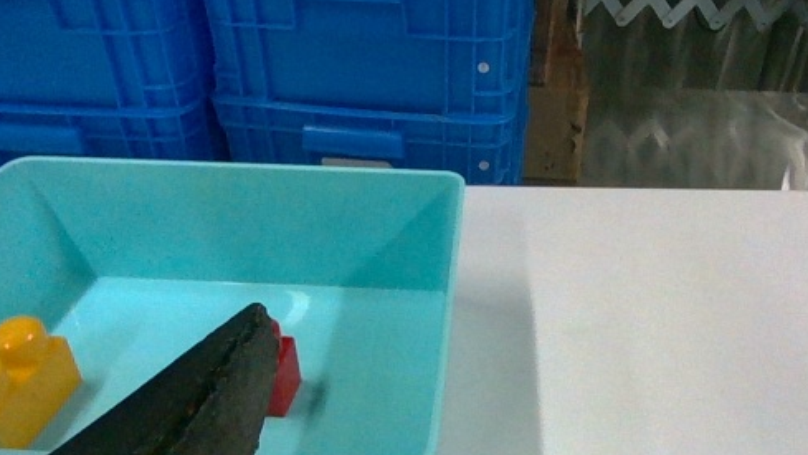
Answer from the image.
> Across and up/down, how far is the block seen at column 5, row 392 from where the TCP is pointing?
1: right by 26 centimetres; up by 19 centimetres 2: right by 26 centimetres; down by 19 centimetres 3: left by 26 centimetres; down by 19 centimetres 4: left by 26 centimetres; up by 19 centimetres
3
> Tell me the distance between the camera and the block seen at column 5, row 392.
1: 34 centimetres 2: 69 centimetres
1
